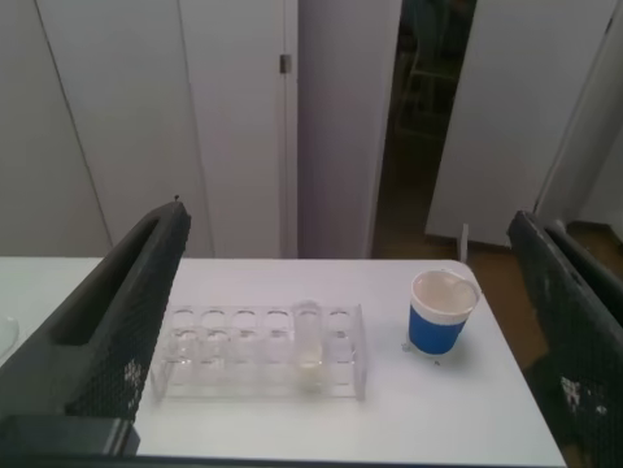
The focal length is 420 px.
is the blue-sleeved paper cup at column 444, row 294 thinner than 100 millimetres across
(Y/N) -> Y.
